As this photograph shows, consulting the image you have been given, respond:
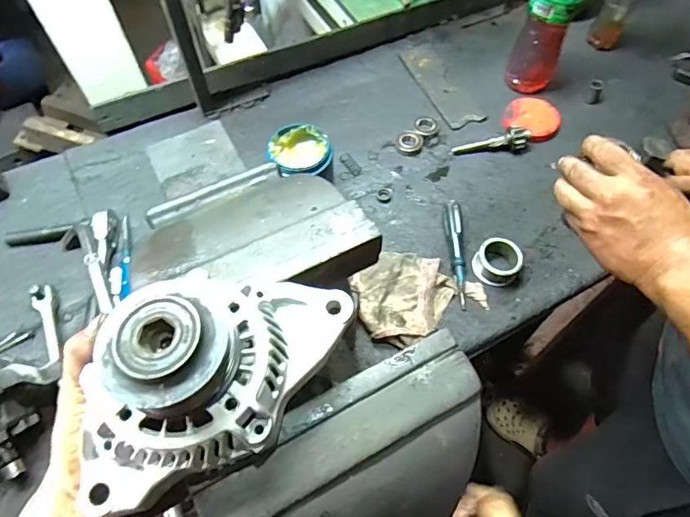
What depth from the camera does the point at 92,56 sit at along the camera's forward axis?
792mm

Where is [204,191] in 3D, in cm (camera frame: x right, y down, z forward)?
(-14.9, -7.1, 50.0)

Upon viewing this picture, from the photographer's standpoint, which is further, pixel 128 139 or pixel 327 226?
pixel 128 139

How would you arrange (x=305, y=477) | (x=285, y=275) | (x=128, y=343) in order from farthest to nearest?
(x=285, y=275) → (x=305, y=477) → (x=128, y=343)

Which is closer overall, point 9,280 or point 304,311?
point 304,311

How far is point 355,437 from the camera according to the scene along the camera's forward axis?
304 mm

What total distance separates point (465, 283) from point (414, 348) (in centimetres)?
33.4

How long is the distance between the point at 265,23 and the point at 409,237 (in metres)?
1.08

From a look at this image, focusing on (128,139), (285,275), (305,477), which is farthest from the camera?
(128,139)

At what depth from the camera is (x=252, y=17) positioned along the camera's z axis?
56.42 inches

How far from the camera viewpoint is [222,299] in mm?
294

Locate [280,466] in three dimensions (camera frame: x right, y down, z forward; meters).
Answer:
(-0.040, 0.132, 0.296)

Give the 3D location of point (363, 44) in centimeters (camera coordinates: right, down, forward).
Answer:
(3.4, -38.7, 84.0)

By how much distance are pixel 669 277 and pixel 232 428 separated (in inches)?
14.79

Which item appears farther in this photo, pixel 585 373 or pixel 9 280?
pixel 585 373

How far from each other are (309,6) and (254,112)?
19.67 inches

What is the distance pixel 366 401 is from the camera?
0.31 metres

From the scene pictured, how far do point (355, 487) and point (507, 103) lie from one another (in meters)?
0.69

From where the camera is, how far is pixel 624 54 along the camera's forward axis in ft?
2.69

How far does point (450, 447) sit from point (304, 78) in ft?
2.29

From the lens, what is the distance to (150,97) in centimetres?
77.5

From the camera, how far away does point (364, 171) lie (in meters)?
0.73

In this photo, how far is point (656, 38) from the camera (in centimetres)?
82.1
